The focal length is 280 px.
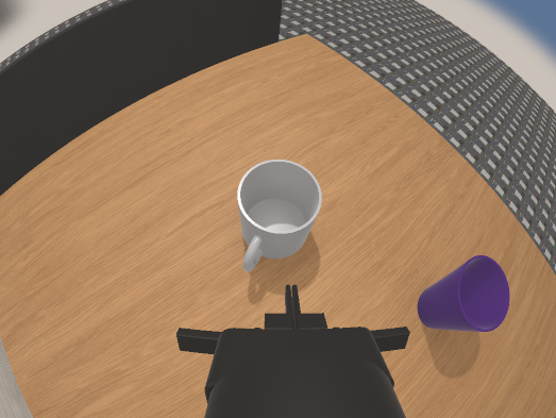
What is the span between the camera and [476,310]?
0.932 ft

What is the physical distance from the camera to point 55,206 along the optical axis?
36.6cm

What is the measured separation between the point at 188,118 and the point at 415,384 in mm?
557

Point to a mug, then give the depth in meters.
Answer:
[276, 209], 0.390 meters

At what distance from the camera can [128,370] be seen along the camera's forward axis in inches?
10.95

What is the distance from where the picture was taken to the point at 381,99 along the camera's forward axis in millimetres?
522

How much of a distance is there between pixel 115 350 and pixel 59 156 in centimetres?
37.5

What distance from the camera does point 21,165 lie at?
0.465m

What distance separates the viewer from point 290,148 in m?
0.444

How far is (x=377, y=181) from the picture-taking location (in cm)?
42.8

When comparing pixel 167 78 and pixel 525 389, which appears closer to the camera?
pixel 525 389

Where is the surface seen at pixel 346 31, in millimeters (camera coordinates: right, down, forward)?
(683, -1766, 2305)

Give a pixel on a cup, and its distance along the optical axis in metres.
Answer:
(475,298), 0.294 metres

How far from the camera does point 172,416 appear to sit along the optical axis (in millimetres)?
259

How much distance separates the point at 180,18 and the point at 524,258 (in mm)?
890

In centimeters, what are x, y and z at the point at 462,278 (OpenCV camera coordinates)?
(24.9, 9.5, 30.8)

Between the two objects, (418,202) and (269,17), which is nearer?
(418,202)

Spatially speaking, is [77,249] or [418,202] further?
[418,202]

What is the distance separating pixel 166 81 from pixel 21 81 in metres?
0.367
